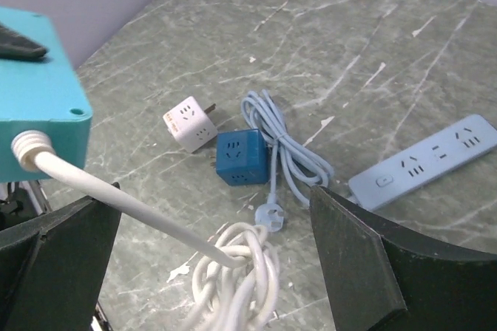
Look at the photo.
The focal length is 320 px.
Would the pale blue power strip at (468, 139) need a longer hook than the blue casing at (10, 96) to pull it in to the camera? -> yes
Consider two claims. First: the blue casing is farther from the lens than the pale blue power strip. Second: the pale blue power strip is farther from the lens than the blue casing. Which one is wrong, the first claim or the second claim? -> the first claim
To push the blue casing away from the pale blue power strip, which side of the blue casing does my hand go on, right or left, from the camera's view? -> right
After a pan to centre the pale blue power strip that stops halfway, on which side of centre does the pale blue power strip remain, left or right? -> right
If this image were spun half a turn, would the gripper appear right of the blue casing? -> no
